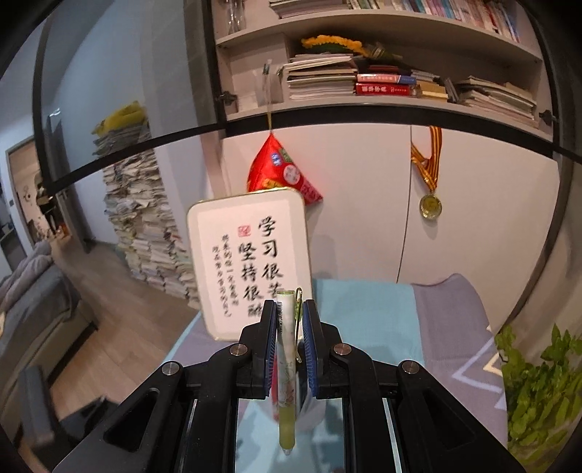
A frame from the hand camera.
For this image, determine the depth of the spot at pixel (427, 271). (in inches) Just the number.
22.9

Estimate depth: the spot at pixel (131, 249). (in inches) Just the number.
49.2

Distance to the spot at pixel (363, 101) exceeds distance to the spot at pixel (346, 374) by how much, in inches? Just the number.
14.0

What's the depth to the spot at pixel (267, 83), in inches? Just the number.
19.1

Estimate the camera's range to the spot at pixel (274, 64). (in inches) Just the number.
19.1

Estimate the camera's range to the spot at pixel (122, 317). (in inches) Just the number.
44.3

